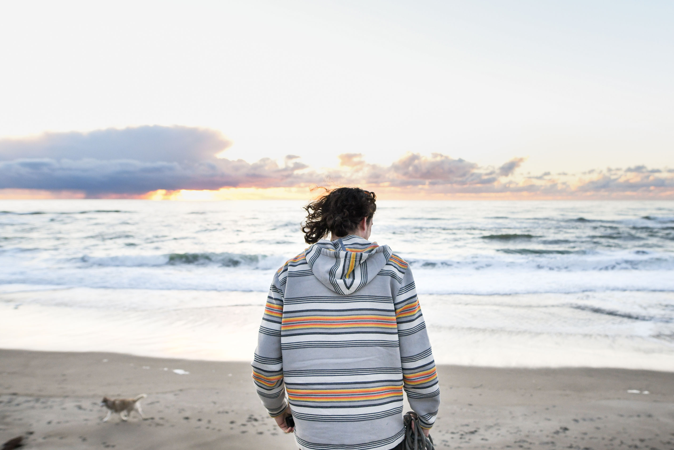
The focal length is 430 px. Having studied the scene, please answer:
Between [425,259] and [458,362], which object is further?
[425,259]

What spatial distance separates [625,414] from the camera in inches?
150

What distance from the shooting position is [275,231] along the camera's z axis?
28.9 m

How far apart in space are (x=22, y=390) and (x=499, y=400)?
4.86 m

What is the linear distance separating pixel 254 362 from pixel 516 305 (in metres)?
8.72

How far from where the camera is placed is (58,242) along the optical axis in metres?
22.5

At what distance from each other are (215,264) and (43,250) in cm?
863

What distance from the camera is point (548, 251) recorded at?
19.7 metres

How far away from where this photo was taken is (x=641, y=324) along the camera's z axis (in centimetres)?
724

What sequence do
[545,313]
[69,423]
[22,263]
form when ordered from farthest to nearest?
[22,263], [545,313], [69,423]

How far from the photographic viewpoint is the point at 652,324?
7.26 metres

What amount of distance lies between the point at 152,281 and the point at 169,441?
1000 cm

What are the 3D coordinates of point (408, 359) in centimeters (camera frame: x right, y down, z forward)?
(26, 48, 153)

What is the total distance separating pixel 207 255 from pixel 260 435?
49.4 ft

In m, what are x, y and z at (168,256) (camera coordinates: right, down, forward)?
(-6.88, 1.30, 18.21)

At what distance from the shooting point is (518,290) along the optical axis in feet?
36.5

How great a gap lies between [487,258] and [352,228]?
57.2ft

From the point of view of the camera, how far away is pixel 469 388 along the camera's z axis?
15.2 feet

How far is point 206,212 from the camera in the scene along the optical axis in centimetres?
4757

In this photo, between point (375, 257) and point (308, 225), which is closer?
point (375, 257)

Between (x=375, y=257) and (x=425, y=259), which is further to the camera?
(x=425, y=259)

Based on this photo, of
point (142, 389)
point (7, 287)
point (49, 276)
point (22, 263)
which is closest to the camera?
point (142, 389)

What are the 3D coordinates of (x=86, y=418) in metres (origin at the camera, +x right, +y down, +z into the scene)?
(-2.17, 1.68, 3.89)
